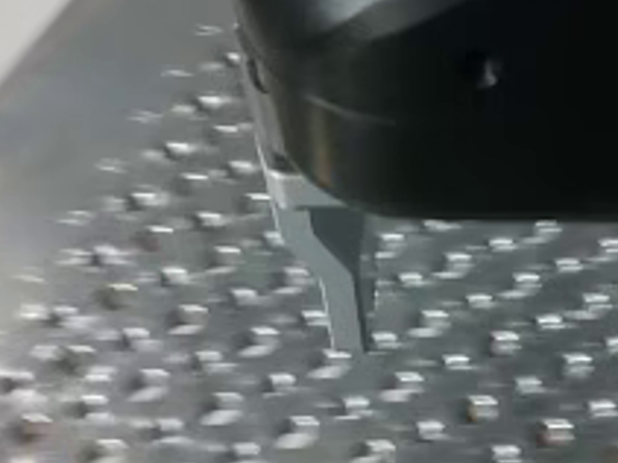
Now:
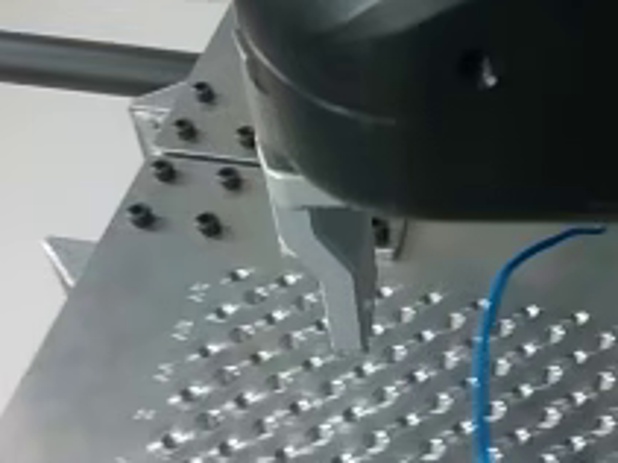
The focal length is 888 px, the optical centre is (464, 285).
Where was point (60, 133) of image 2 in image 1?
out of view
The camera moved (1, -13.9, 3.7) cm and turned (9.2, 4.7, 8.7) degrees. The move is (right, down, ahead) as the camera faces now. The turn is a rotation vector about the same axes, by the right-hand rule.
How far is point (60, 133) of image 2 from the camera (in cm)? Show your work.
In image 1: out of view, so can't triangulate
Depth by eye ≈ 148.5 cm
